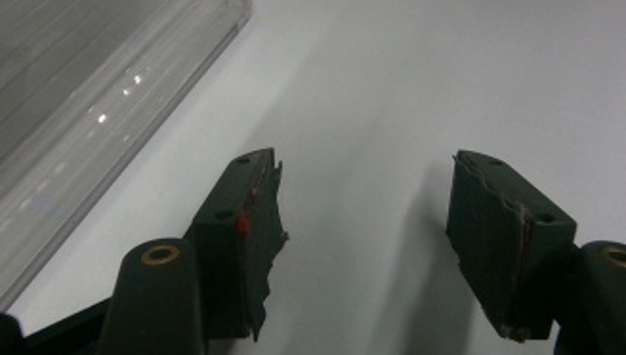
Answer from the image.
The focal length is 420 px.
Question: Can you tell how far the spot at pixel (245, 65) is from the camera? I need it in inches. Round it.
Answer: 6 in

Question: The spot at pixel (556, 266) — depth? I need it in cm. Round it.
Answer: 6 cm

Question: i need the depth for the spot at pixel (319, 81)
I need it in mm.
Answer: 136 mm

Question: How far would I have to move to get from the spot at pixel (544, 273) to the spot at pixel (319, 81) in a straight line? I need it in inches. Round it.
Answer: 4 in

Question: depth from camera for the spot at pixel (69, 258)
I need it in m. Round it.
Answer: 0.11 m

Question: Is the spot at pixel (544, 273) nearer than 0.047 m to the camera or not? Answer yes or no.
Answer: no

